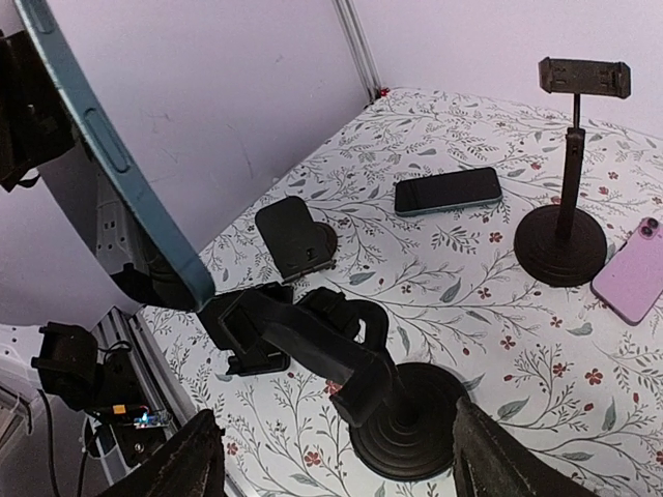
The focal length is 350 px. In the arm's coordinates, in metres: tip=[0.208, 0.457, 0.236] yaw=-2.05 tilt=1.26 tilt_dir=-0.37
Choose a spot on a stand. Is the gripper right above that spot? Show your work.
Stand: at (560, 247)
Going straight down, the gripper lands at: (429, 487)
Gap right in the image ≈ 0.186 m
Gap up in the image ≈ 0.198 m
Image right, in the arm's axes = (cos(yaw), sin(yaw)) = (cos(-2.05), sin(-2.05)) = (-0.461, -0.887)
Image up, in the arm's axes = (-sin(yaw), cos(yaw)) = (0.887, -0.461)
Move = gap right · image right + gap up · image up = 0.186 · (-0.461, -0.887) + 0.198 · (0.887, -0.461) = (0.090, -0.256) m
New position = tip + move = (0.208, 0.457) + (0.090, -0.256) = (0.298, 0.201) m
Distance to move = √(0.090² + (-0.256)²) = 0.271 m
Lined up (within 0.02 m)? 0.271 ≥ 0.02, so no
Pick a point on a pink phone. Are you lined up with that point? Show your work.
Pink phone: at (629, 284)
Going straight down, the gripper lands at: (429, 487)
Gap right in the image ≈ 0.244 m
Gap up in the image ≈ 0.134 m
Image right, in the arm's axes = (cos(yaw), sin(yaw)) = (cos(-2.05), sin(-2.05)) = (-0.461, -0.887)
Image up, in the arm's axes = (-sin(yaw), cos(yaw)) = (0.887, -0.461)
Move = gap right · image right + gap up · image up = 0.244 · (-0.461, -0.887) + 0.134 · (0.887, -0.461) = (0.006, -0.278) m
New position = tip + move = (0.208, 0.457) + (0.006, -0.278) = (0.214, 0.179) m
Distance to move = √(0.006² + (-0.278)²) = 0.278 m
Lined up (within 0.02 m)? 0.278 ≥ 0.02, so no
